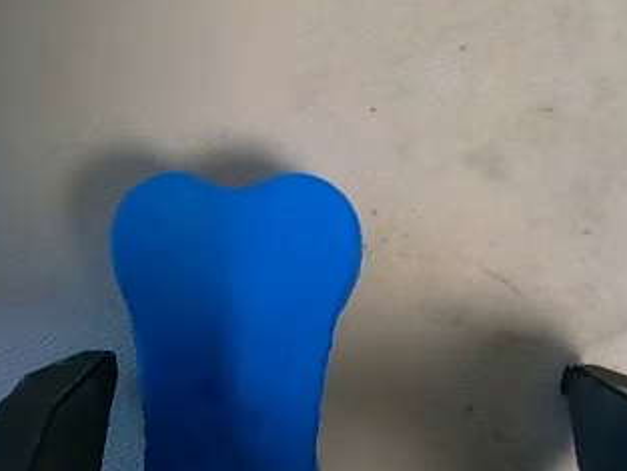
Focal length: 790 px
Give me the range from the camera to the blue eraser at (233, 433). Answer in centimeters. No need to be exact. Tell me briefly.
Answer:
Around 11 cm.
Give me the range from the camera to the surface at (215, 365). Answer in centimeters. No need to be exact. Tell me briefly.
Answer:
Around 11 cm.
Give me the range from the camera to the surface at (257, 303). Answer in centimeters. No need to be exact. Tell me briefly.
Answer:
Around 11 cm.
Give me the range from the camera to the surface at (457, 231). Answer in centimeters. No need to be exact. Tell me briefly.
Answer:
Around 13 cm.
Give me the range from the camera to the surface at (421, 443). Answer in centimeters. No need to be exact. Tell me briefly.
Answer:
Around 13 cm.
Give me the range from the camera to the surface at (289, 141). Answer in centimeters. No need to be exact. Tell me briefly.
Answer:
Around 13 cm.
